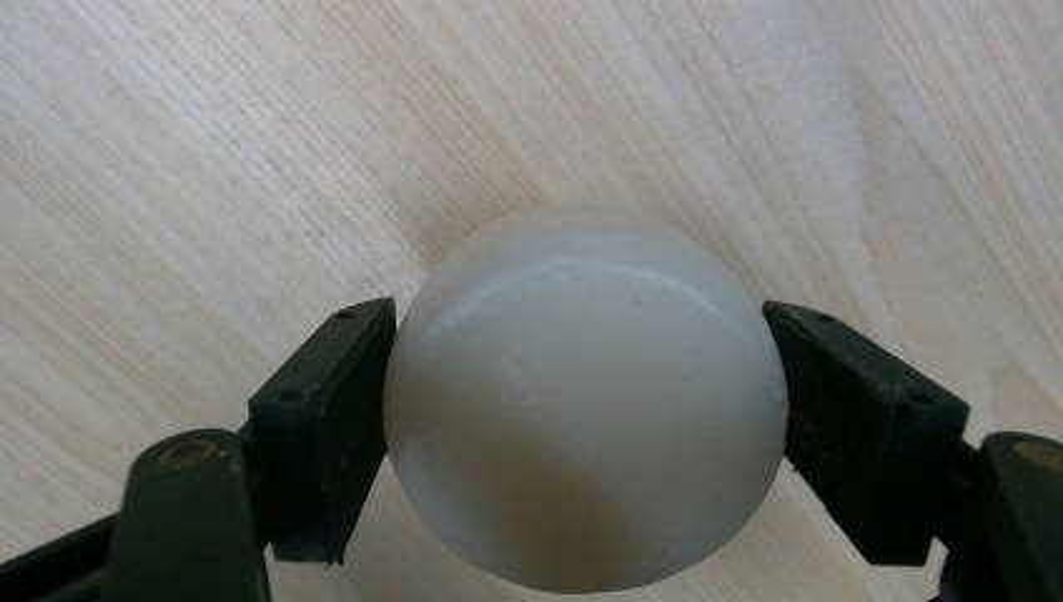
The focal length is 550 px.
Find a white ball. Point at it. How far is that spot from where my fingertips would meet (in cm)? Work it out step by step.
Where the fingertips would meet: at (573, 332), depth ~ 11.2 cm
White ball: at (585, 390), depth ~ 7.4 cm
Ahead = object depth - fingertip depth = 7.4 - 11.2 = -3.8 cm
Right of the fingertips ~ -0.1 cm
Down from the fingertips ~ 0.6 cm
Distance = sqrt(ahead**2 + right**2 + down**2) = sqrt((-3.8)**2 + (-0.1)**2 + 0.6**2) = 3.8 cm
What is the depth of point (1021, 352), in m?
0.142
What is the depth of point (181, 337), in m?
0.138
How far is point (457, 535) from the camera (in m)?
0.082
